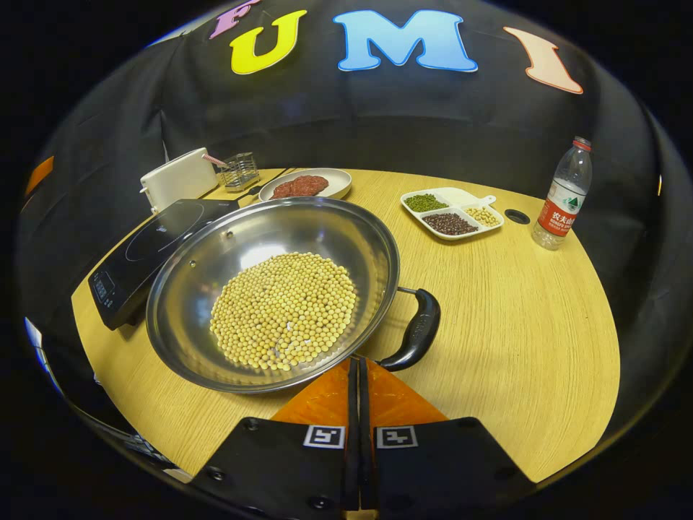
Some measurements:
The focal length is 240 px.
How far is the point at (207, 334) from me, looking through this camera? Maybe 21.4 centimetres.
Tell me the distance from the viewpoint to the point at (226, 239). Depth: 29.5 centimetres.
So which is further, the point at (447, 255) or the point at (472, 155)? I think the point at (472, 155).
Compute the norm of the vector from the point at (226, 239) to the point at (382, 215). Just about 26.9 centimetres.
Depth-wise, the point at (325, 124) or the point at (491, 254): which comes first? Going with the point at (491, 254).
does the camera sit more than 20 centimetres from the point at (382, 215)
Reply YES or NO. YES
